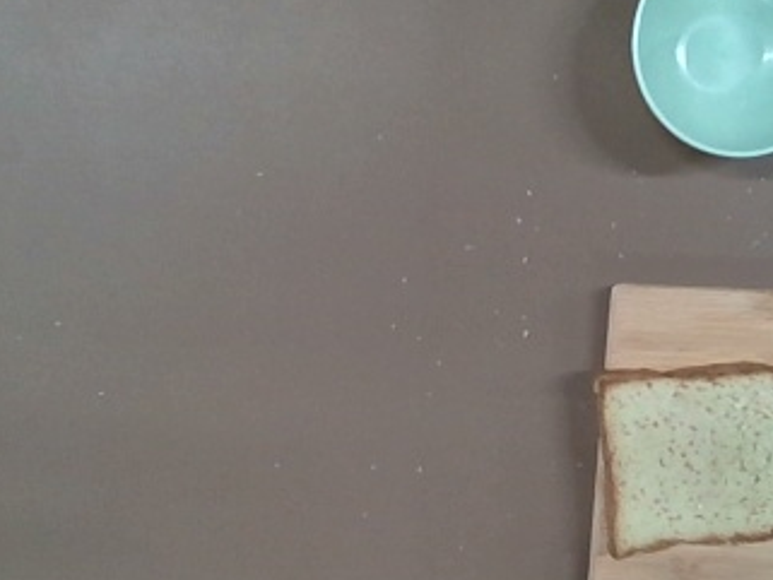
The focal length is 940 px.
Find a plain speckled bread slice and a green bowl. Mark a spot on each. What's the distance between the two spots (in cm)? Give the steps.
Plain speckled bread slice: pixel (723, 456), depth ~ 55.2 cm
Green bowl: pixel (745, 42), depth ~ 52.1 cm
Difference across the image ~ 23.5 cm
Depth difference = 55.2 - 52.1 = 3.1 cm
Total distance = sqrt(difference across the image**2 + depth difference**2) = sqrt(23.5**2 + 3.1**2) = 23.7 cm
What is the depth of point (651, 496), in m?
0.556
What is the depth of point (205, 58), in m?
0.543
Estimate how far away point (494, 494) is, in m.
0.591
